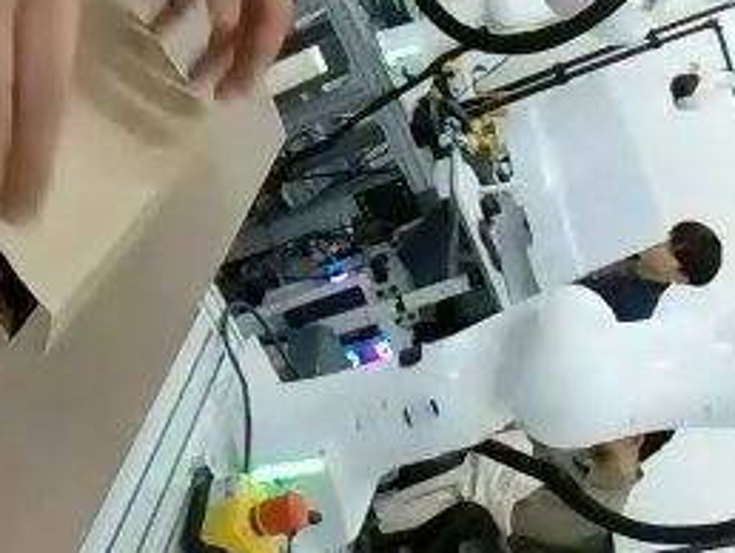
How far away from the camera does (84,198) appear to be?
45.1 centimetres

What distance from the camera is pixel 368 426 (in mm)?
990

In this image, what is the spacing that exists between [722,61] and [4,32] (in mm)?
3008

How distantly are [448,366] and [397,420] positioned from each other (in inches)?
2.80

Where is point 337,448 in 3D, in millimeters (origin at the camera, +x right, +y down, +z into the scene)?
(-27, 167, 996)

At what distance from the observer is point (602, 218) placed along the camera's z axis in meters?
2.569

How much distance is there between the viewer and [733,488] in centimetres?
329.7

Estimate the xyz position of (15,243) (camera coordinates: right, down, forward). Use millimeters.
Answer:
(-135, -14, 383)

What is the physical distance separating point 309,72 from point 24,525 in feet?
3.922

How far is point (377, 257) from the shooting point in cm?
283.7

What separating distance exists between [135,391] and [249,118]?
44.0cm

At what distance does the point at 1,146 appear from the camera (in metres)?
0.334

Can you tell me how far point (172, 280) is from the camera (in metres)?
0.725

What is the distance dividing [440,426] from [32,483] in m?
0.547

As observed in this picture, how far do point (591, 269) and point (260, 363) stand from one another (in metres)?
1.546

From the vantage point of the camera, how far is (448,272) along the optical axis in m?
2.736

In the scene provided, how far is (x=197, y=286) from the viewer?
2.504ft

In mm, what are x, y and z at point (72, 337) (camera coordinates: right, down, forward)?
(-168, 35, 573)
